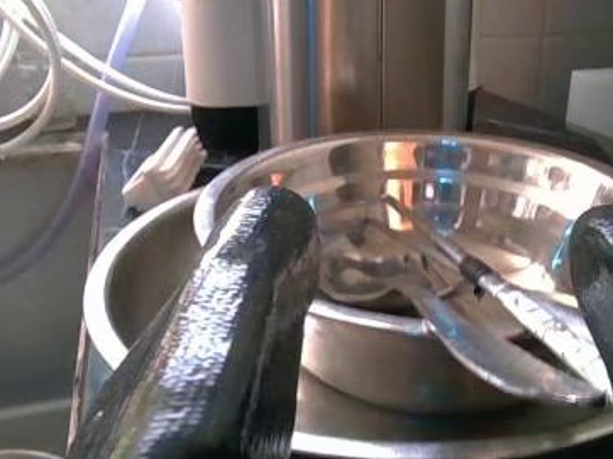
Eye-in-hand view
Prompt: Give the 3D distance separating the surface at (236, 117) and the spoons @ (498, 359).
A. 0.89 metres B. 0.35 metres C. 0.56 metres D. 1.43 metres
Response: B

Prompt: How long would a straight line from the surface at (549, 182) to the surface at (151, 83) be?
A. 0.37 metres B. 0.78 metres
Response: A

Prompt: Which of these two is further from the camera: the surface at (46, 207), the spoons @ (498, 359)?
A. the spoons @ (498, 359) B. the surface at (46, 207)
Response: B

Prompt: Out of the surface at (358, 100) and the surface at (151, 83), which is closer in?
A. the surface at (151, 83) B. the surface at (358, 100)
Response: B

Prompt: The surface at (276, 182) is how far from the camera?
A. 0.25 metres B. 0.05 metres C. 0.55 metres D. 0.12 metres
Response: A

Prompt: Is the surface at (549, 182) nearer the camera than the surface at (44, 105) is?
A. No B. Yes
Response: B

Prompt: Could you estimate how far the surface at (236, 117) is from the camera?
A. 3.55 metres B. 0.92 metres C. 0.47 metres D. 1.81 metres
Response: C

